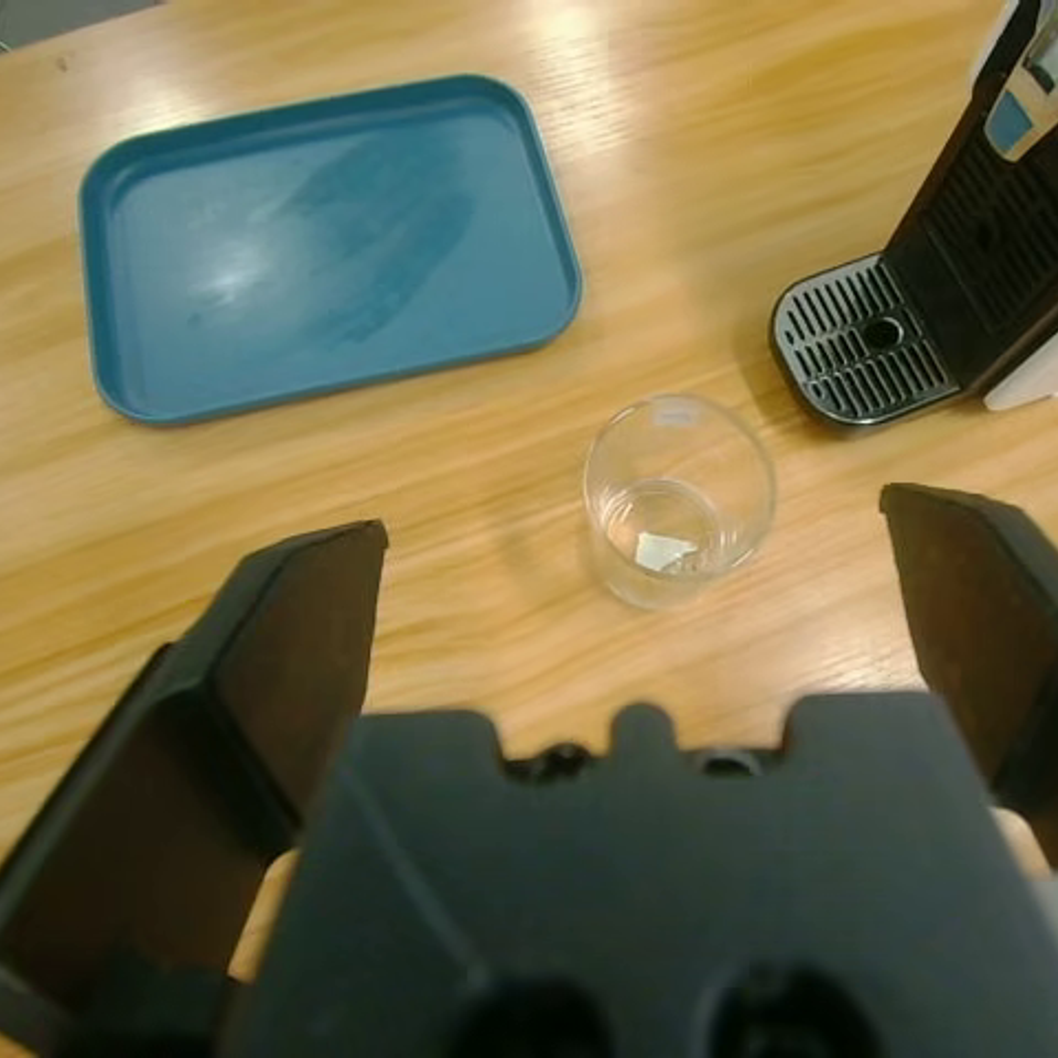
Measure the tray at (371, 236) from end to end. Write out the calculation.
Physical size: about 24.0 cm
Edges: (88, 295), (556, 196)
Size in the image = sqrt((556 - 88)^2 + (295 - 196)^2) = 478 px
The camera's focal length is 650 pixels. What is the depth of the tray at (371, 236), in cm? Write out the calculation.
Distance = focal length * physical size / size in the image = 650 * 24.0 / 478 = 32.6 cm
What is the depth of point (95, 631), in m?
0.291
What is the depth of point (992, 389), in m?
0.322
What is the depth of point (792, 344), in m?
0.321
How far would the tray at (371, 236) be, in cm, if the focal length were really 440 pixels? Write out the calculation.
Distance = focal length * physical size / size in the image = 440 * 24.0 / 478 = 22.1 cm
